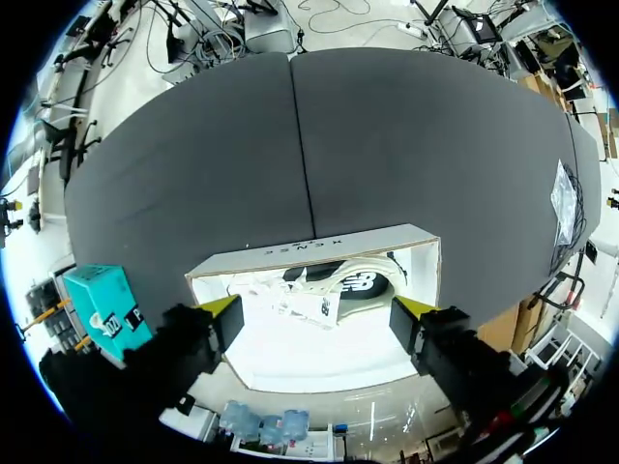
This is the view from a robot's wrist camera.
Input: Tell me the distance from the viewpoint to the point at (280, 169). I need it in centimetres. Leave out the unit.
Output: 33
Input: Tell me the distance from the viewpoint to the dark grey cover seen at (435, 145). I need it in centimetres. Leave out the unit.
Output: 31
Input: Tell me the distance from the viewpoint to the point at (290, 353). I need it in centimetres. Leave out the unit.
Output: 38
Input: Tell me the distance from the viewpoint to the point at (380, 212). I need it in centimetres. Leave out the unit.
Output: 34
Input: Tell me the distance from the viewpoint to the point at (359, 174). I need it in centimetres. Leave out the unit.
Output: 33
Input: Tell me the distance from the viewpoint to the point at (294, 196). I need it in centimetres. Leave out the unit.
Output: 34
